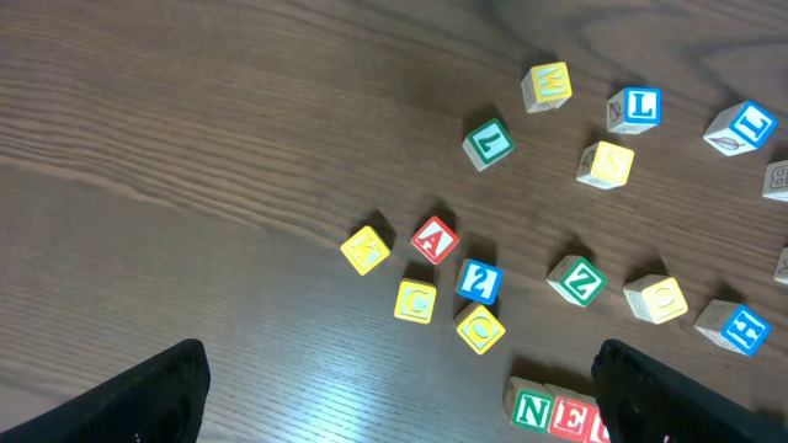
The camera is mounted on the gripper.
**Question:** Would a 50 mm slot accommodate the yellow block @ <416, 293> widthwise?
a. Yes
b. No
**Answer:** a. Yes

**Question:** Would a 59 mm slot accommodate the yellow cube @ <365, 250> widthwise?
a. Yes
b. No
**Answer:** a. Yes

